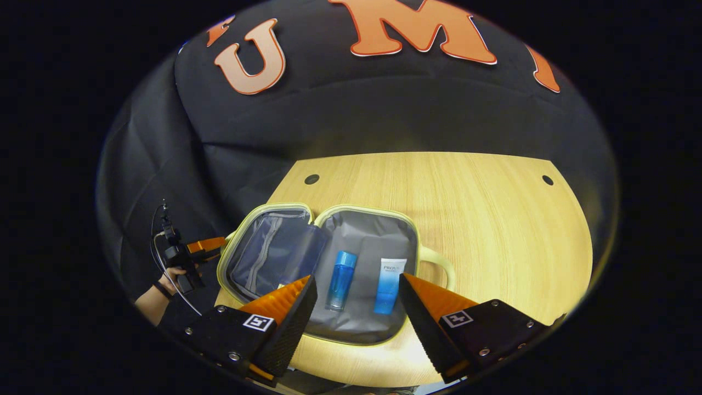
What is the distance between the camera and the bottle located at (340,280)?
Maybe 30.0 cm.
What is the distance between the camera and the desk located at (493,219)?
Maybe 35.2 cm.
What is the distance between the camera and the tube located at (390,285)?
Maybe 28.4 cm.
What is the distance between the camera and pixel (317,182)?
Maybe 61.6 cm.
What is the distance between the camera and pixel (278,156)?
Maybe 67.5 cm.
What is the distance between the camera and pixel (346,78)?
Maybe 35.5 cm.
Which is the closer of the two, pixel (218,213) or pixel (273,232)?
That's pixel (273,232).
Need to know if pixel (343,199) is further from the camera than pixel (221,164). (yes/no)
No.
